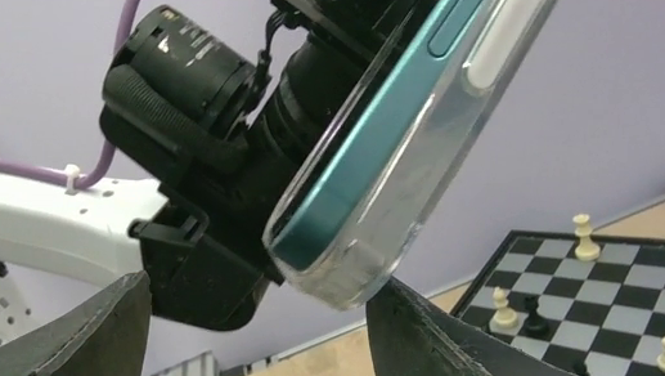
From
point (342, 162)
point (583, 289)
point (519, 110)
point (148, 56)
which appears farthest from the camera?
point (519, 110)

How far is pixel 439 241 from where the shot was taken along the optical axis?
0.791 m

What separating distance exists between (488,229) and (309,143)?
0.618 m

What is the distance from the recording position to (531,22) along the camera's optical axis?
94 mm

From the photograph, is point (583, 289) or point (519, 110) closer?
point (583, 289)

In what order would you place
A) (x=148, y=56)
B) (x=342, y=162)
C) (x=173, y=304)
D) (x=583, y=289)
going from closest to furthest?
(x=342, y=162) < (x=148, y=56) < (x=173, y=304) < (x=583, y=289)

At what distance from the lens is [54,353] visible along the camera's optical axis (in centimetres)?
8.2

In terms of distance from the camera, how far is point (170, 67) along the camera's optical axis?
0.786 ft

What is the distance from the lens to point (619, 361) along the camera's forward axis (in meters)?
0.548

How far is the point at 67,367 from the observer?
0.261ft

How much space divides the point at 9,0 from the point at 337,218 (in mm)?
685

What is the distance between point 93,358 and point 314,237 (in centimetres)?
4.5

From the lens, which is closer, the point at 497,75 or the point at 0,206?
the point at 497,75

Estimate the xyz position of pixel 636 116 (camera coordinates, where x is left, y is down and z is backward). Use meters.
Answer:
(-0.393, -0.092, -0.790)

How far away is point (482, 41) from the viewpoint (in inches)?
3.59

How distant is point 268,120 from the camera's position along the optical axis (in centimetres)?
24.2

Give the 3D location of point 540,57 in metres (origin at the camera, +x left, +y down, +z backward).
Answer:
(-0.251, -0.159, -0.728)

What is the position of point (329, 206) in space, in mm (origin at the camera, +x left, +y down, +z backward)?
(1, 3, -90)

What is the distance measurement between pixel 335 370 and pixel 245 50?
39.9 cm

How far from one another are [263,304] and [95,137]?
318 millimetres

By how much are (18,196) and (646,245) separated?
656 mm

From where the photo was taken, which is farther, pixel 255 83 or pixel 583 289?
pixel 583 289

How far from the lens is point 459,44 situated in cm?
9.1
